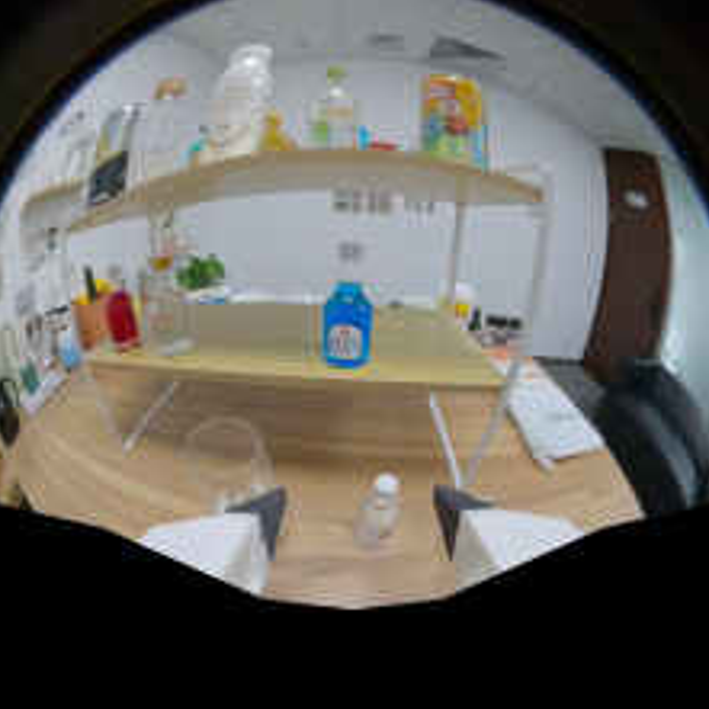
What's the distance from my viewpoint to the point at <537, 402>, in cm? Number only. 43.3
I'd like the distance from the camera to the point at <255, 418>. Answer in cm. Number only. 40.3
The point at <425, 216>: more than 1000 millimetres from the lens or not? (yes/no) yes
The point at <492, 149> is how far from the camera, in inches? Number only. 58.2
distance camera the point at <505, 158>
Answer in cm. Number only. 150.1
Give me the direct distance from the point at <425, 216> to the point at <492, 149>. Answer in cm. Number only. 85.5
